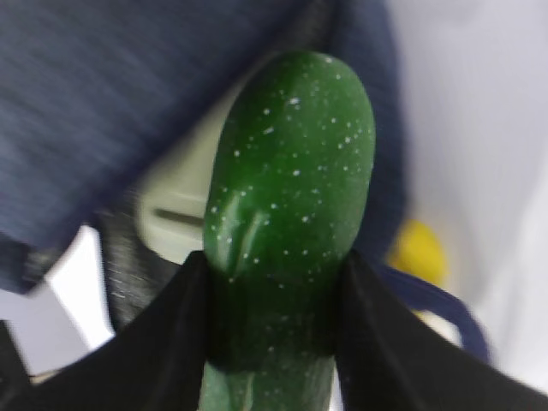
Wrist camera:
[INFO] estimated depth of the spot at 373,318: 83 mm.
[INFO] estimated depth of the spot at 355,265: 104 mm.
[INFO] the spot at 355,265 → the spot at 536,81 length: 148 mm.
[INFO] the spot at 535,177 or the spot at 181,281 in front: The spot at 181,281.
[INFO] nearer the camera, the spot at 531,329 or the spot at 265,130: The spot at 265,130.
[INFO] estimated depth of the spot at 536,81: 192 mm.
